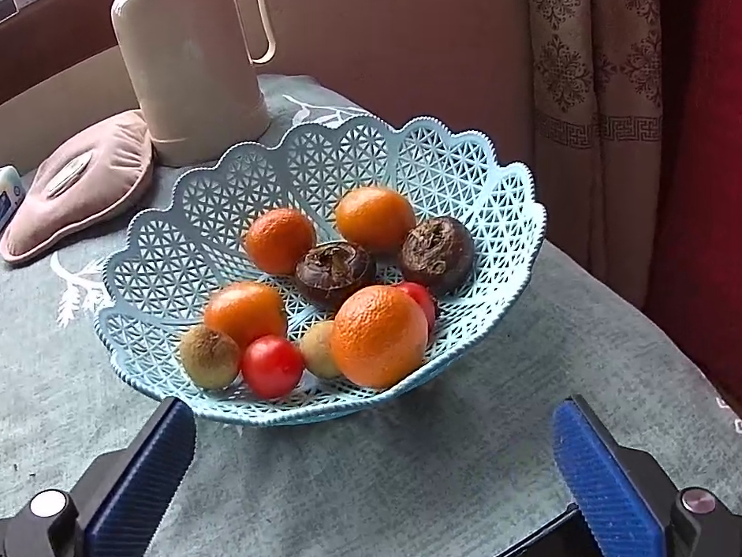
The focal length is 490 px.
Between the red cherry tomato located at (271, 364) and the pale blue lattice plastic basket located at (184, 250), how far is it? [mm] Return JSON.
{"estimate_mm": 115}
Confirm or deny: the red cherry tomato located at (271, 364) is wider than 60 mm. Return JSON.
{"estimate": false}
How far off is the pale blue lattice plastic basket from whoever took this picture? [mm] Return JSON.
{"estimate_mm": 273}
